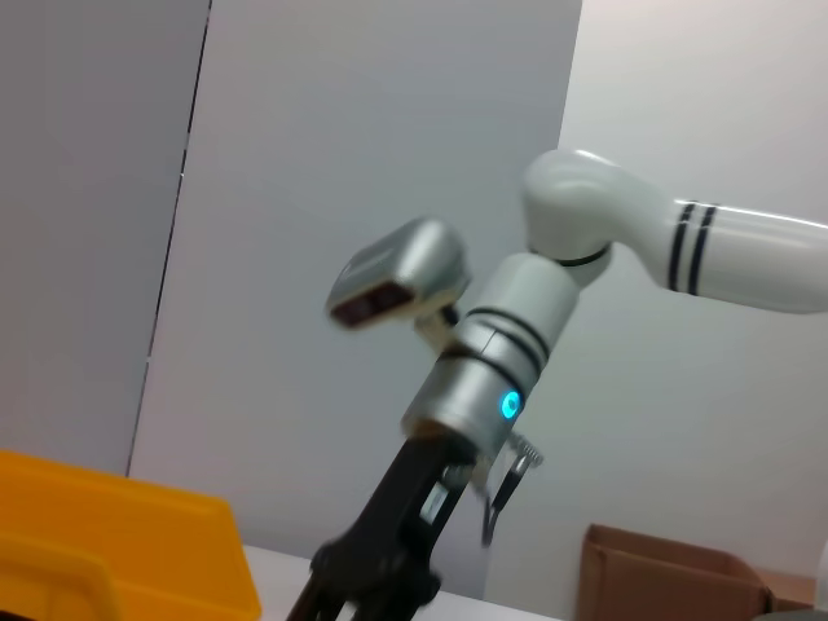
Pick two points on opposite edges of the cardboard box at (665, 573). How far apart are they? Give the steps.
Physical size: about 53.1 cm
Edge pixels: (580, 573), (756, 573)
Apparent size = 756 - 580 = 176 px
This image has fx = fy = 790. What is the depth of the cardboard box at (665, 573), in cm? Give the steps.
Depth = focal length * physical size / apparent size = 790 * 53.1 / 176 = 238.3 cm
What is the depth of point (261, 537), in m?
0.860
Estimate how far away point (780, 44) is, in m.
2.133
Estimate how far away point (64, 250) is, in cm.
69.0
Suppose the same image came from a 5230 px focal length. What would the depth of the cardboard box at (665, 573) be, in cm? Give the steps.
Depth = focal length * physical size / apparent size = 5230 * 53.1 / 176 = 1577.9 cm
